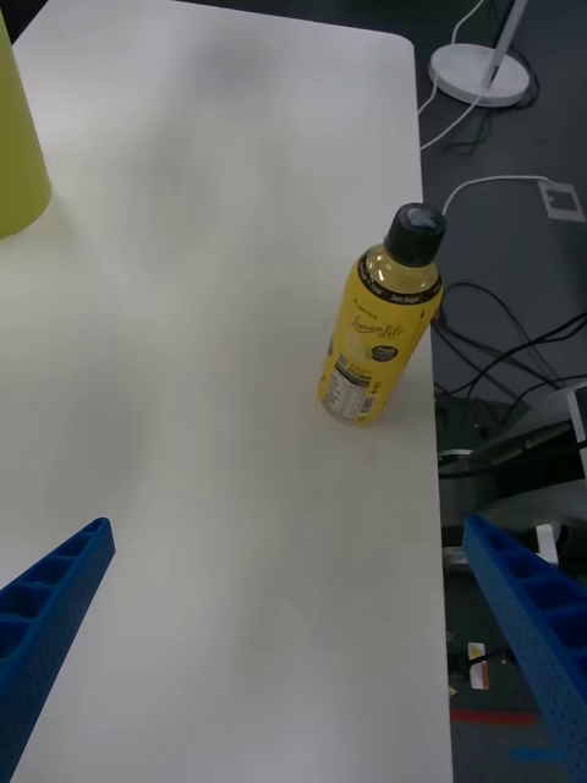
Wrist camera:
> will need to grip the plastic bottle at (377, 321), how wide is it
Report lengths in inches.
I'd put it at 2.4 in.
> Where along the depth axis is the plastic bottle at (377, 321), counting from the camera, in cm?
That's 30.7 cm.
